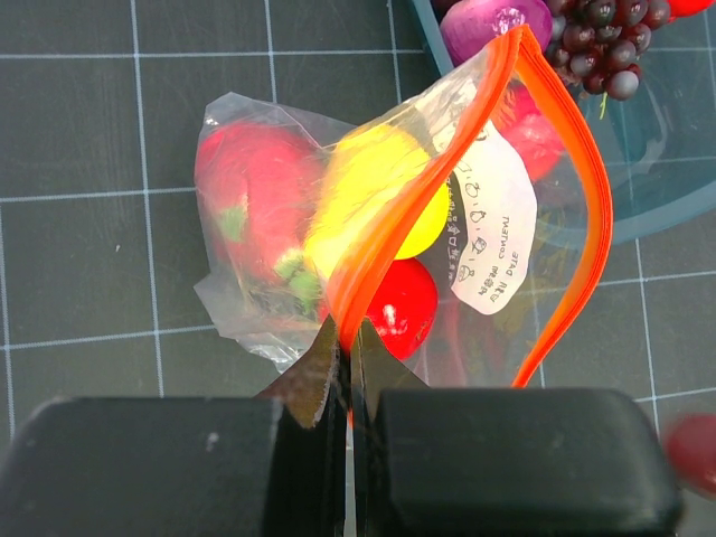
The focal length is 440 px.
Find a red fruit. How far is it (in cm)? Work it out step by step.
Pixel: (691, 439)
Edges: (690, 415), (690, 484)
Apparent size = 484 - 415 = 69 px
True size ≈ 6.1 cm
Depth = focal length · true size / apparent size = 440 · 6.1 / 69 = 38.9 cm
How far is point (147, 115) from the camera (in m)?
0.34
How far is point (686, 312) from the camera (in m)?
0.41
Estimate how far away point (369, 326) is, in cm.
13.7
